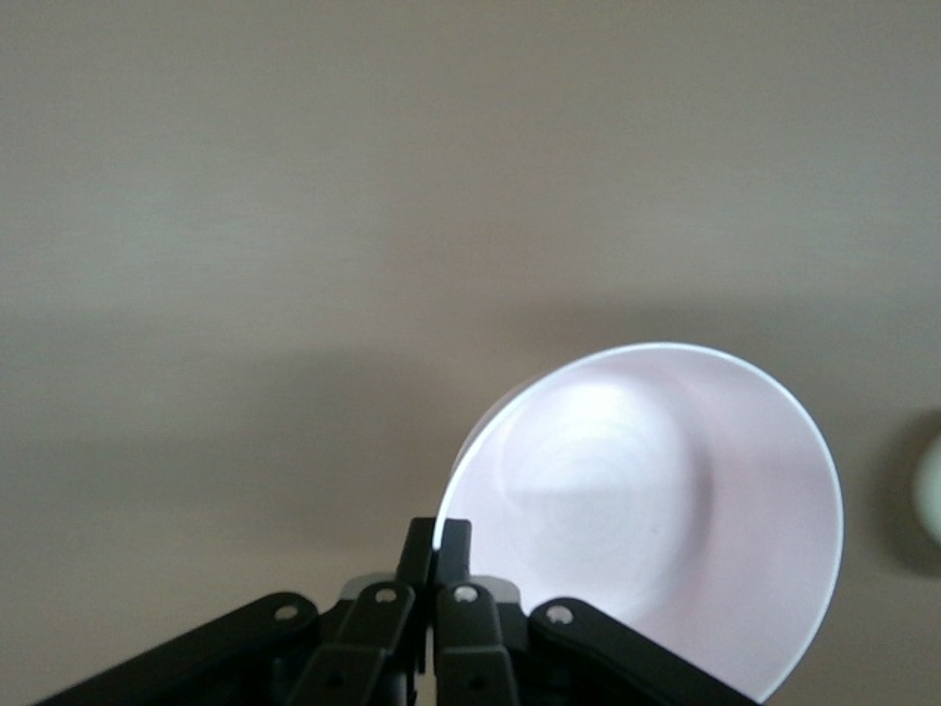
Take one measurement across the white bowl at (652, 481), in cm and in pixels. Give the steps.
Real span ≈ 11.7 cm
Opposite edges: (478, 424), (837, 564)
Apparent span = √((837 − 478)² + (564 − 424)²) = 385 px
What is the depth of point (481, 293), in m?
0.335
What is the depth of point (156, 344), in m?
0.327
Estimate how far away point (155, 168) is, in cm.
31.5
